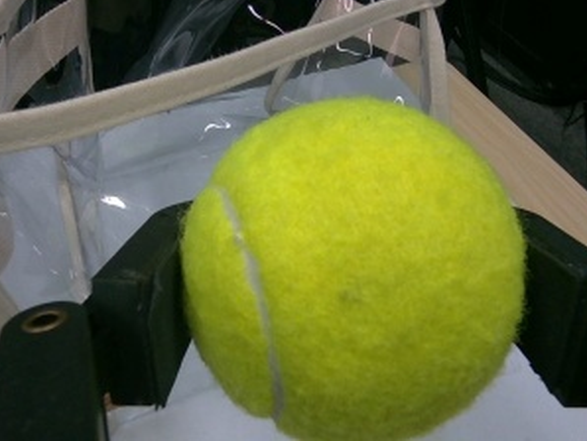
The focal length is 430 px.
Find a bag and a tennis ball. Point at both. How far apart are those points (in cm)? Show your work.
Bag: pixel (164, 75), depth ~ 12.7 cm
Tennis ball: pixel (351, 245), depth ~ 6.1 cm
Difference in the image plane ~ 6.5 cm
Depth difference = 12.7 - 6.1 = 6.6 cm
Total distance = sqrt(difference in the image plane**2 + depth difference**2) = sqrt(6.5**2 + 6.6**2) = 9.3 cm
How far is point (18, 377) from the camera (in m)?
0.052
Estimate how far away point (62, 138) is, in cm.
11.4
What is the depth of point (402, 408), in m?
0.064
